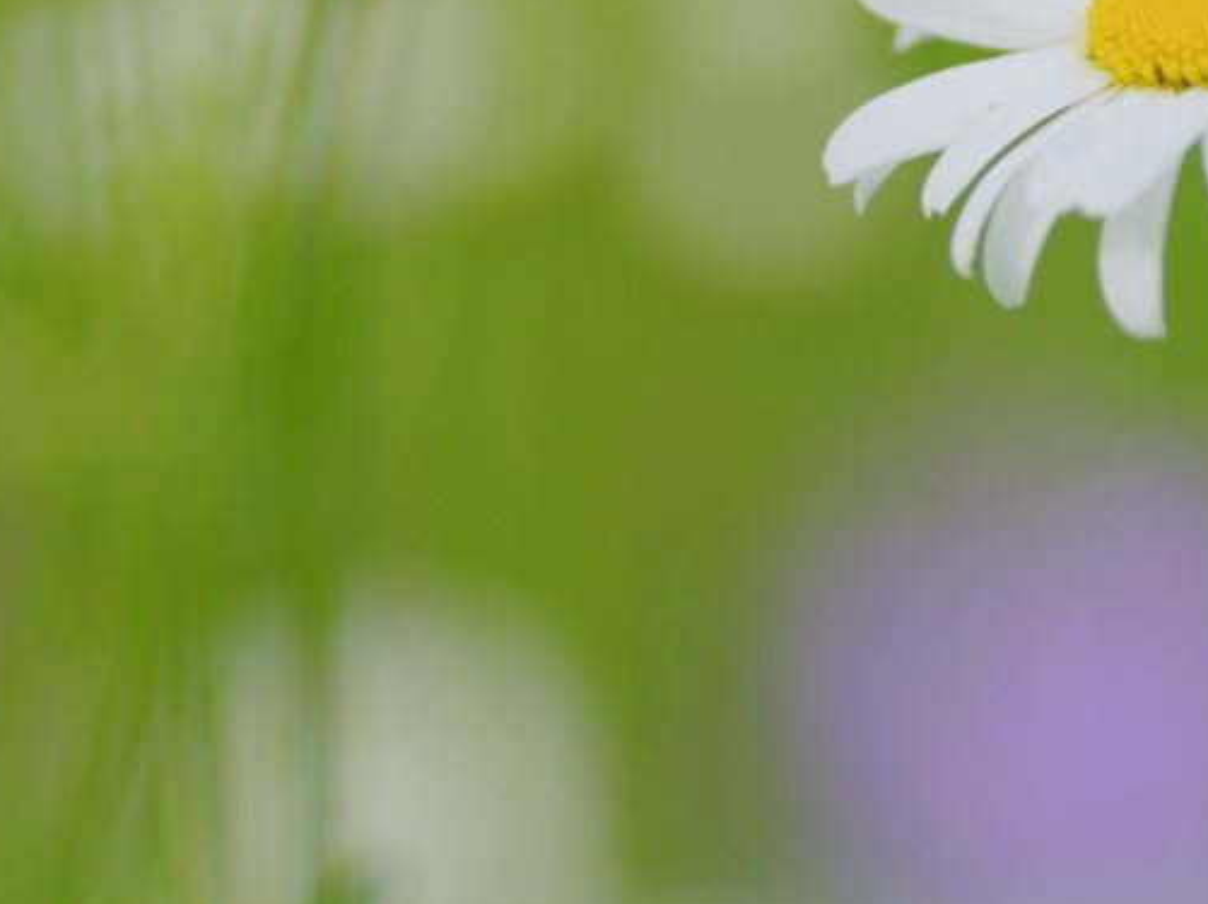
As the crow flies, the point at (264, 374) to the white petal at (931, 109) is 0.060 m.
Looking at the white petal at (931, 109) and the point at (276, 365), the one further back is the point at (276, 365).
The point at (264, 374) is at a depth of 0.207 m.
